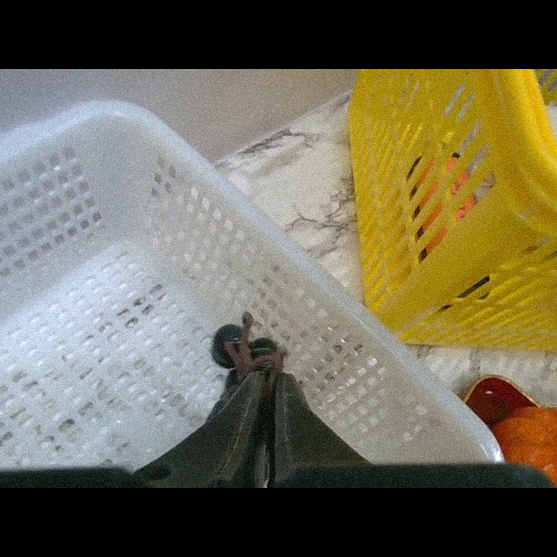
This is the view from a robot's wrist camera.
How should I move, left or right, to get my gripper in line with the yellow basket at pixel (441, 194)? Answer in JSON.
{"answer": "right"}

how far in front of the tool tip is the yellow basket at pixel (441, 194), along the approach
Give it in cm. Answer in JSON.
{"answer_cm": 13.4}

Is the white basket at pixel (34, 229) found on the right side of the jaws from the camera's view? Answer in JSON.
{"answer": false}

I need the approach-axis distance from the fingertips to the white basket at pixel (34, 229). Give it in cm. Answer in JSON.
{"answer_cm": 16.1}

